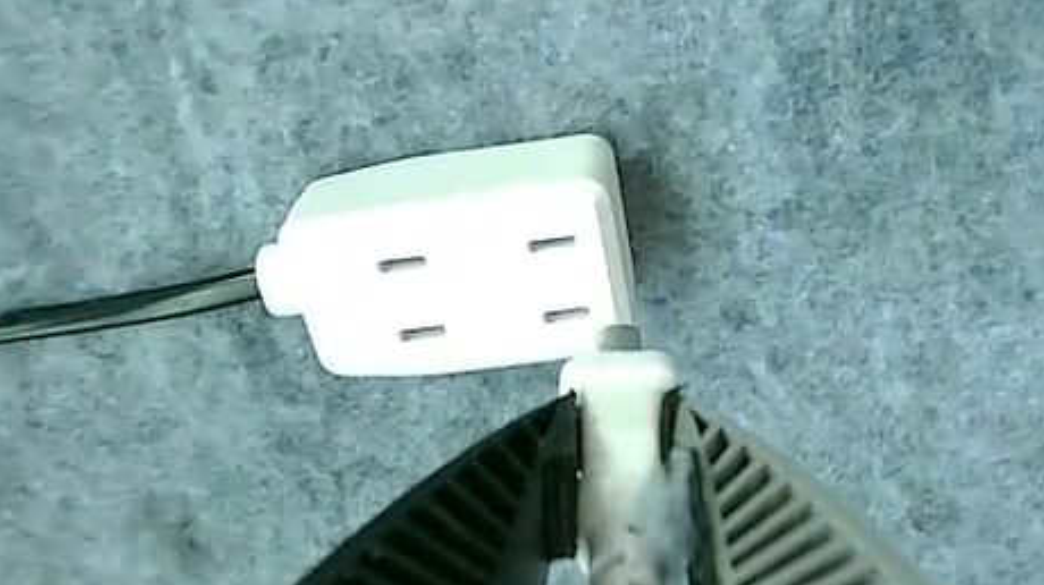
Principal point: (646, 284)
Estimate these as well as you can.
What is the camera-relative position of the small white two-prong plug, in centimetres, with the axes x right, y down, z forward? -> [-0.2, 2.6, 12.1]
